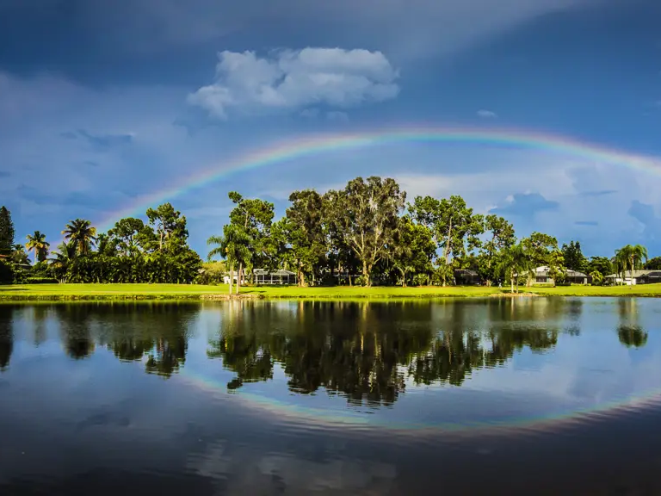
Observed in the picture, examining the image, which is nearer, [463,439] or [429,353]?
[463,439]

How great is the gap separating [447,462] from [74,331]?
113ft

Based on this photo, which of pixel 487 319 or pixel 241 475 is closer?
pixel 241 475

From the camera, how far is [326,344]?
32118mm

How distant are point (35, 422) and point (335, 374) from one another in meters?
10.9

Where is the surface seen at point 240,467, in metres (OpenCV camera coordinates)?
(-2.02, 4.98, 12.37)

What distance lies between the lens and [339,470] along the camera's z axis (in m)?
12.0

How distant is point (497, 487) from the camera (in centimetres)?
1082

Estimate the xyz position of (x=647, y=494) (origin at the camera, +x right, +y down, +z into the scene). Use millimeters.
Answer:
(6334, 4937, 10234)

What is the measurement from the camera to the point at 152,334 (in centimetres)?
3773

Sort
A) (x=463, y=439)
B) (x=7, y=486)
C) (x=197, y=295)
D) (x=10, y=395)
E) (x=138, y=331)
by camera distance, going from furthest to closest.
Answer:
1. (x=197, y=295)
2. (x=138, y=331)
3. (x=10, y=395)
4. (x=463, y=439)
5. (x=7, y=486)

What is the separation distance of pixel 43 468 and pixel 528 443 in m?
11.6

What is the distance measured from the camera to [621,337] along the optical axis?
35119 millimetres

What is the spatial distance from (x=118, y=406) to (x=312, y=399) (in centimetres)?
637

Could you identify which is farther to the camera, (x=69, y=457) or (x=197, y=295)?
(x=197, y=295)

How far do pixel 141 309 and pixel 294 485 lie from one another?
5221cm

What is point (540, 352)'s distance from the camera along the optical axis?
28789mm

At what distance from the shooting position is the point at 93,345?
3247 cm

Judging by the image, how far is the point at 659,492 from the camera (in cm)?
1030

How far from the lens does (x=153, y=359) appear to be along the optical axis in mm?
27759

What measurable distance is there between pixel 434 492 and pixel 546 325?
36600 mm

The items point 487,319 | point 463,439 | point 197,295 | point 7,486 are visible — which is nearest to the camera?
point 7,486

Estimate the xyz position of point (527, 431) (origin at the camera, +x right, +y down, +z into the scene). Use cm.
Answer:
(550, 515, 1458)
